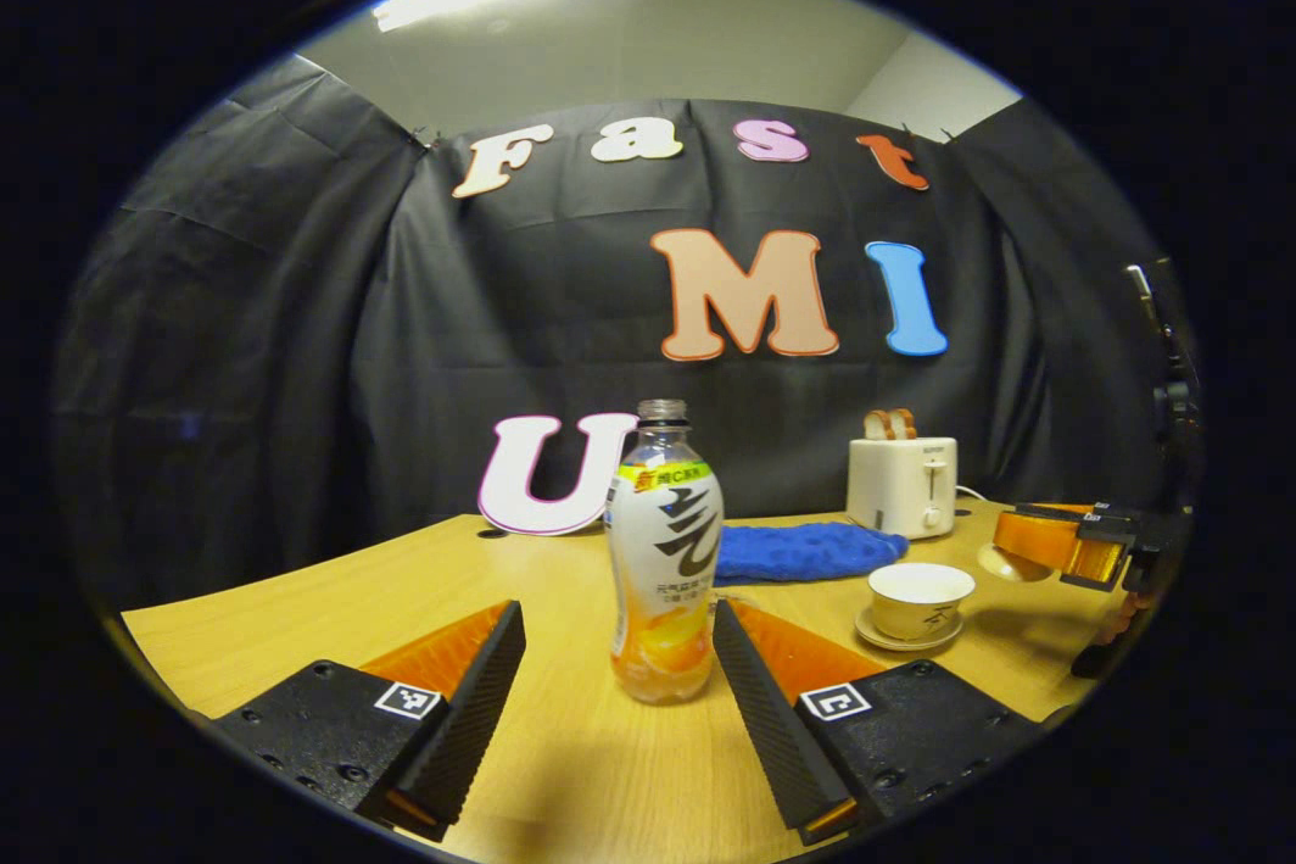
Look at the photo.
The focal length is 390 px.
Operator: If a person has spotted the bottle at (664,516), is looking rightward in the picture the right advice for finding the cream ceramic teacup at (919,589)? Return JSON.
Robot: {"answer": "yes"}
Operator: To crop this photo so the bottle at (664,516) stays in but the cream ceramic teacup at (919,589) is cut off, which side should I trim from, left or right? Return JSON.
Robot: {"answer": "right"}
